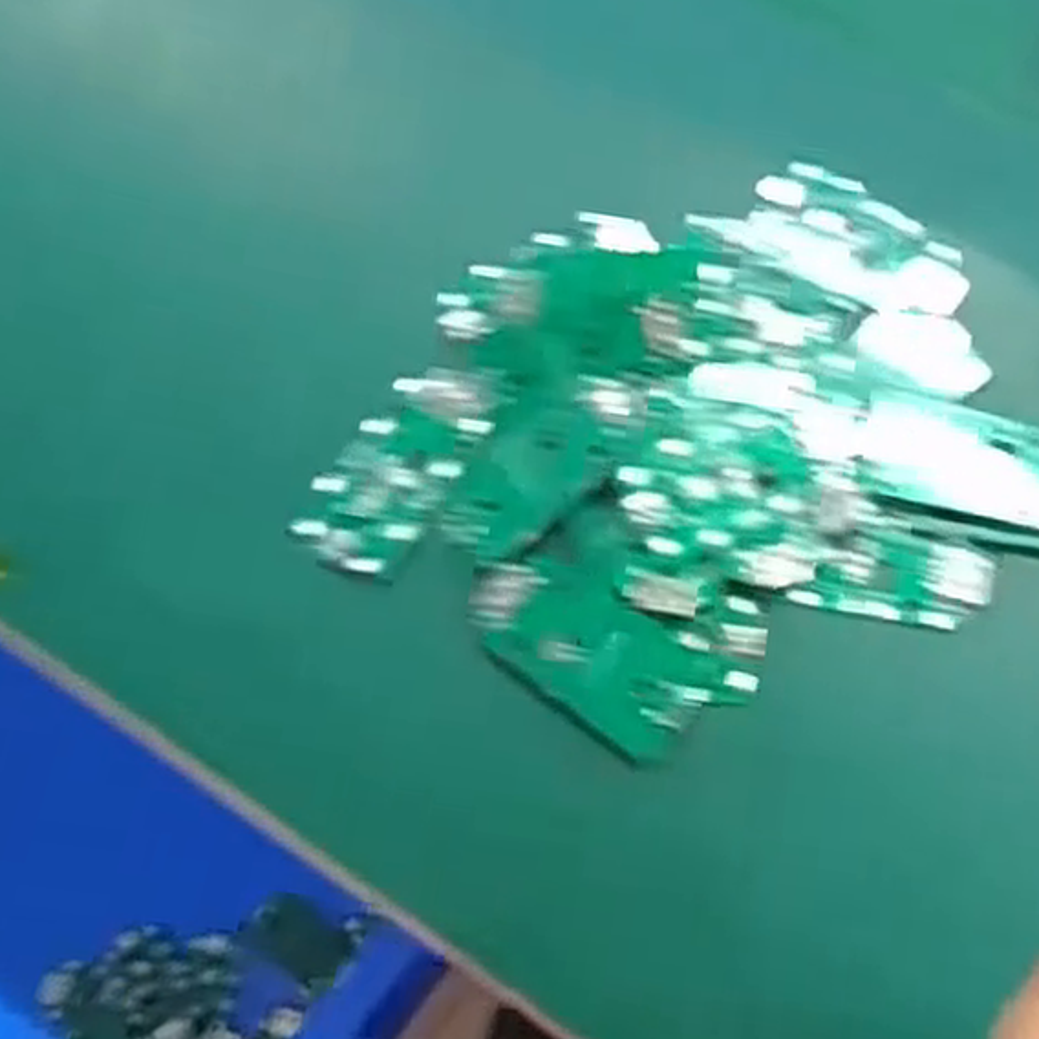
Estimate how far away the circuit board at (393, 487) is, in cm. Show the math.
Edge pixels: (485, 373), (324, 565)
Actual size ≈ 7.4 cm
Apparent size = √((485 − 324)² + (565 − 373)²) = 251 px
Focal length ≈ 1410 px
Depth = focal length × actual size / apparent size = 1410 × 7.4 / 251 = 41.6 cm
